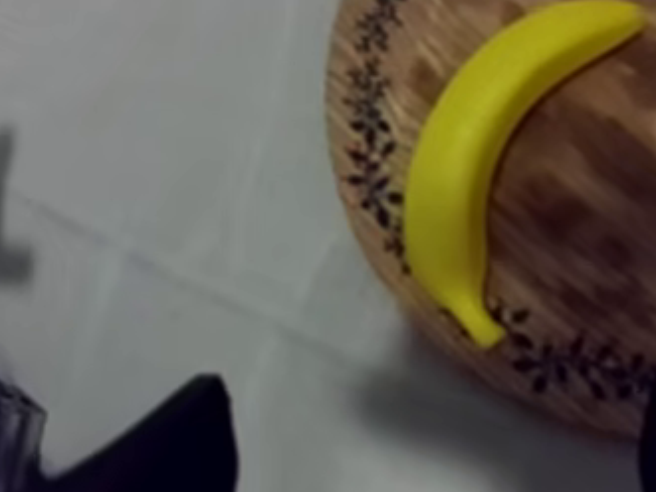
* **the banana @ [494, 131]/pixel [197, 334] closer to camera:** The banana @ [494, 131].
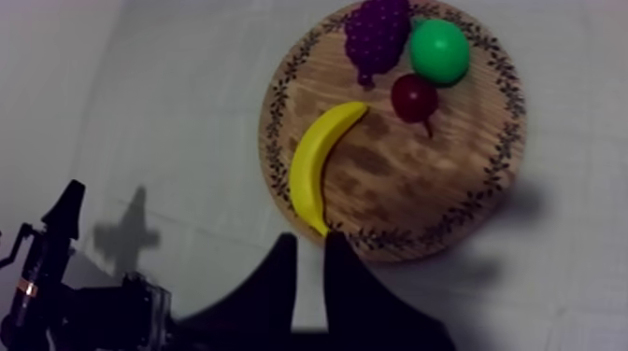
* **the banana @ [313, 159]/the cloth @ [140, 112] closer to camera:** The banana.
